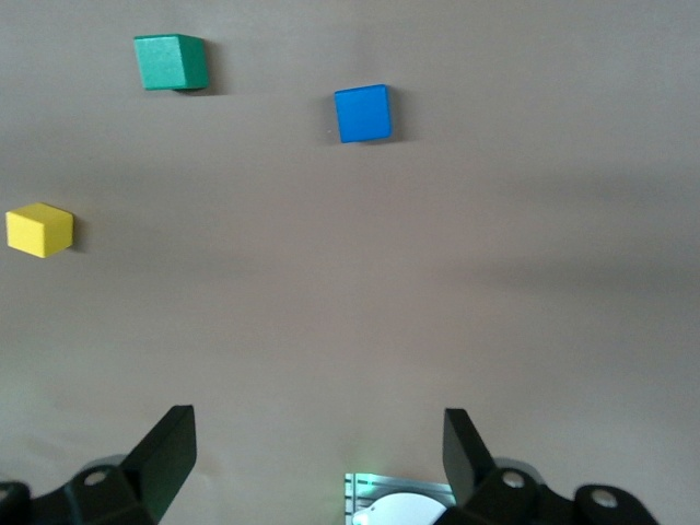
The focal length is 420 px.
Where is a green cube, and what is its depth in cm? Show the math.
Pixel: (171, 59)
Edges: (138, 62), (205, 61)
Apparent size = √((205 - 138)² + (62 - 61)²) = 67 px
Actual size ≈ 6.6 cm
Distance = focal length · actual size / apparent size = 420 · 6.6 / 67 = 41.4 cm
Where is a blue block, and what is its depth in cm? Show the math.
Pixel: (363, 109)
Edges: (360, 88), (368, 140)
Apparent size = √((368 - 360)² + (140 - 88)²) = 53 px
Actual size ≈ 4.9 cm
Distance = focal length · actual size / apparent size = 420 · 4.9 / 53 = 38.8 cm
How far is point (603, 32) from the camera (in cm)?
39.5
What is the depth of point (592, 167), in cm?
44.2
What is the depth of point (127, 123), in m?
0.501
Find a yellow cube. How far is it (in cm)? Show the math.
Pixel: (39, 229)
Edges: (39, 203), (39, 256)
Apparent size = 256 - 203 = 53 px
Actual size ≈ 7.1 cm
Distance = focal length · actual size / apparent size = 420 · 7.1 / 53 = 56.3 cm
